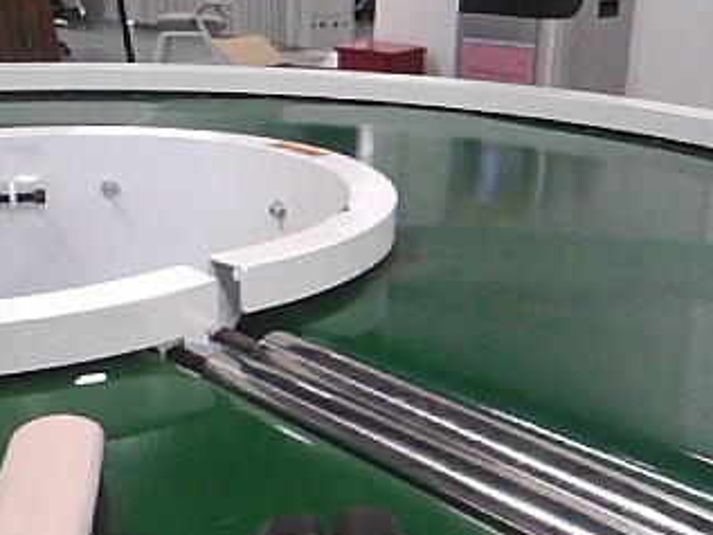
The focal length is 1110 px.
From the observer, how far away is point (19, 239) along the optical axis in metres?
1.142

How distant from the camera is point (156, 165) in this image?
3.783ft

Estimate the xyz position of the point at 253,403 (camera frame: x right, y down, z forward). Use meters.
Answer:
(-0.057, 0.076, 0.612)

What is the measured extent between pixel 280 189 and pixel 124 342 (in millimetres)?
458

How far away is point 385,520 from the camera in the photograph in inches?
4.65

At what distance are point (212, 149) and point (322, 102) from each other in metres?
0.530

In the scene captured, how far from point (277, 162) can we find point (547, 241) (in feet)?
0.962

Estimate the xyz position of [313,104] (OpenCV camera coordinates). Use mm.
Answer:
(-61, -236, 1616)

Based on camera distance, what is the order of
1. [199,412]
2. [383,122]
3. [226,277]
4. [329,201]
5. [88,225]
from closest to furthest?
[199,412] → [226,277] → [329,201] → [88,225] → [383,122]

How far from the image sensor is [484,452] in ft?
1.827

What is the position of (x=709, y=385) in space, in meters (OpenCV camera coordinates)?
(0.204, 0.069, 0.649)

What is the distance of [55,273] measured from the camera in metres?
1.165

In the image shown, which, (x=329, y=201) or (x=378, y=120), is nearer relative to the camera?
(x=329, y=201)

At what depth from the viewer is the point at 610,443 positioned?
0.575 meters

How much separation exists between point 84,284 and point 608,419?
72.0 cm

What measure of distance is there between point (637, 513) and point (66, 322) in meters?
0.329

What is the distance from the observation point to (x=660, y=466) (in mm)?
550

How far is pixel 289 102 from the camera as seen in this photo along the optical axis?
163.4 centimetres

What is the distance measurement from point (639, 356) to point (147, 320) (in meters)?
0.301

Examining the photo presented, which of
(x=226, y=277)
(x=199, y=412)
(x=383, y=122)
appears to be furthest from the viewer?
(x=383, y=122)

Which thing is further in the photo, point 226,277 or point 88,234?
point 88,234

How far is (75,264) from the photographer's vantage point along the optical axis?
116.8 cm

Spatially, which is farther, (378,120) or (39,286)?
(378,120)
